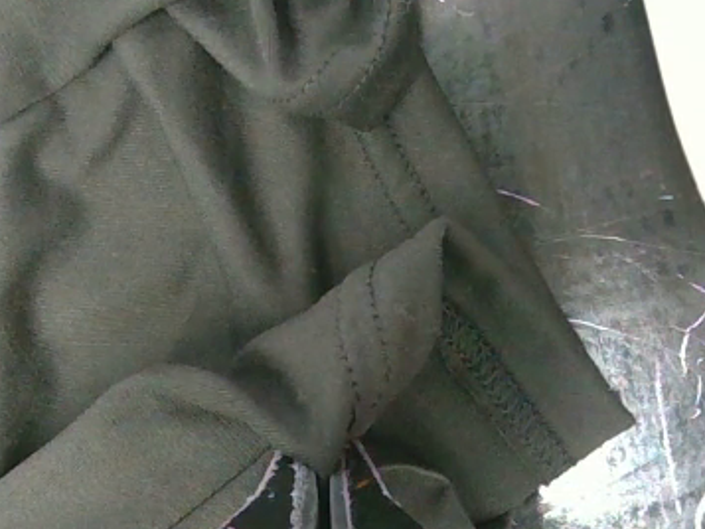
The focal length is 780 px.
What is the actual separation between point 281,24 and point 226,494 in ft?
0.341

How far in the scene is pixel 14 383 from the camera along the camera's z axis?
0.589 feet

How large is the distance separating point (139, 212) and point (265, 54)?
0.045 meters

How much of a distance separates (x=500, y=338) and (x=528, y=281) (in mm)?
14

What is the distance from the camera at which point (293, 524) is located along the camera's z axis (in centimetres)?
9.5

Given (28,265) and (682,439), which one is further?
(28,265)

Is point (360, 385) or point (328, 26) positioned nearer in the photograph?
point (360, 385)

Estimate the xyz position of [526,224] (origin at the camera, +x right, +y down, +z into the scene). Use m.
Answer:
(0.036, -0.008, 0.162)

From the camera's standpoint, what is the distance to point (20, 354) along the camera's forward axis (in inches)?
7.09

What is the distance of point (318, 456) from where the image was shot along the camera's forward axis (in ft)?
0.417

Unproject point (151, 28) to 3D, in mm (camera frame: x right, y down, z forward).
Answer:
(-45, -52, 176)

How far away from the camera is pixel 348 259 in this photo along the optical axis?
0.172 meters

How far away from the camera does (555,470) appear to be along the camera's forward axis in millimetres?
161

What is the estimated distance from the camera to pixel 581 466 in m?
0.160

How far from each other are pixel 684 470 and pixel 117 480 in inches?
4.85

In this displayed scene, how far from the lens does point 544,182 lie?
161mm

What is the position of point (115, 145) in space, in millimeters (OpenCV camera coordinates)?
(-54, -27, 179)

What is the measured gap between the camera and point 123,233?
0.586ft

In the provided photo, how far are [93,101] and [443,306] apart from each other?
0.300ft
